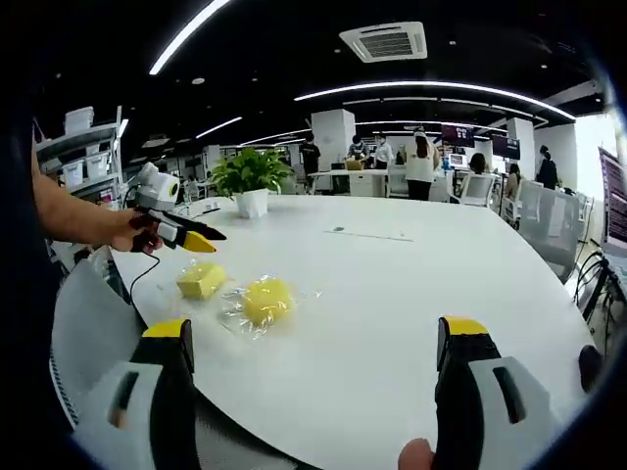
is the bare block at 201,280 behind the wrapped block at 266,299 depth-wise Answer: Yep.
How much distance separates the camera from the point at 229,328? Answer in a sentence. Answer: The point at 229,328 appears at a camera distance of 281mm.
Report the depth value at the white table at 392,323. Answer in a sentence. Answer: The white table at 392,323 has a depth from the camera of 272mm.
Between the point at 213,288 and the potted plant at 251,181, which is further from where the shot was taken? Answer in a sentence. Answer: From the camera's viewpoint, the farther of the potted plant at 251,181 and the point at 213,288 is the potted plant at 251,181.
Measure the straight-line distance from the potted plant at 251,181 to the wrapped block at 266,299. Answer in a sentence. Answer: In the real scene, the potted plant at 251,181 and the wrapped block at 266,299 are separated by 677mm, point to point.
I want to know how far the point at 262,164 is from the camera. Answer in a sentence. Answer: Relative to the camera, the point at 262,164 sits at a depth of 858mm.
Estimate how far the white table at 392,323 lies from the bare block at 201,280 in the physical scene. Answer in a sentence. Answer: The white table at 392,323 lies at a distance from the bare block at 201,280 of about 348mm.
